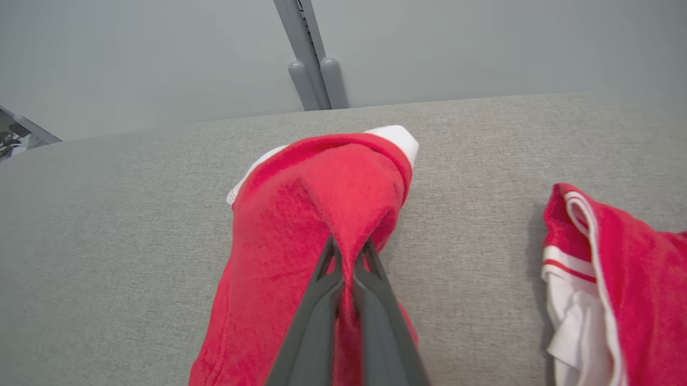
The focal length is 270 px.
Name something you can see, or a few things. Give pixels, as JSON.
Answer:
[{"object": "garment", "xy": [316, 214]}]

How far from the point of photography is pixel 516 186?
0.195 m

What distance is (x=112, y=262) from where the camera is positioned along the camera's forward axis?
25.6cm

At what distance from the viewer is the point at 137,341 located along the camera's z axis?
0.203 m

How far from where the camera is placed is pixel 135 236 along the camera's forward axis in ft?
0.866

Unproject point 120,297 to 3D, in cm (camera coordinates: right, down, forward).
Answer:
(-19.8, 7.5, 23.1)

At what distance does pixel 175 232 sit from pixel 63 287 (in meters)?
0.136

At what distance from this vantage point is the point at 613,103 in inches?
8.81

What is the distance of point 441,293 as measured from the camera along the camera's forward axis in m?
0.167

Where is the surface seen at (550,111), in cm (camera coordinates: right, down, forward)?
(18.5, -9.2, 23.3)

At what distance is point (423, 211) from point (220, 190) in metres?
0.197

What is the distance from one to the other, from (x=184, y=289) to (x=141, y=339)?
0.046 metres

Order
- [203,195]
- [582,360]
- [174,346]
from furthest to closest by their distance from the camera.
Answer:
[203,195]
[174,346]
[582,360]

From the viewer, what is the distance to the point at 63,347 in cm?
22.1

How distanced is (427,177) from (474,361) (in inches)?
5.25

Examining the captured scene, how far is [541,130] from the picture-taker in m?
0.221

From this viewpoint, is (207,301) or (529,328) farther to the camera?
(207,301)

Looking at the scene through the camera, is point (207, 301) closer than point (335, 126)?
Yes
